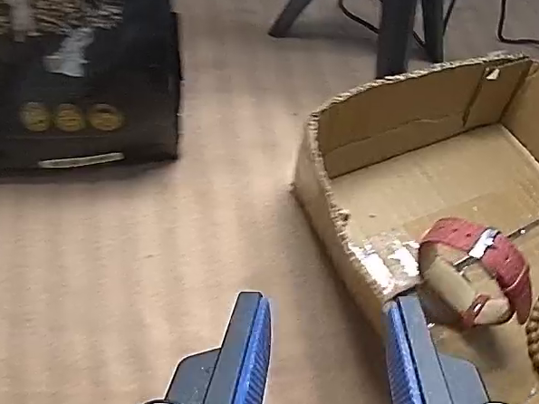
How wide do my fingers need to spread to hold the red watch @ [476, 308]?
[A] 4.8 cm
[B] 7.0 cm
A
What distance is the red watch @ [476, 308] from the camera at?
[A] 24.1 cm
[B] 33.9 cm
A
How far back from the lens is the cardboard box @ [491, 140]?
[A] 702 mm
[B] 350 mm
B
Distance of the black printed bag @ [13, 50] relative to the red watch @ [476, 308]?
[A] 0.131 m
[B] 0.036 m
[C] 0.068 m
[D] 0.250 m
D
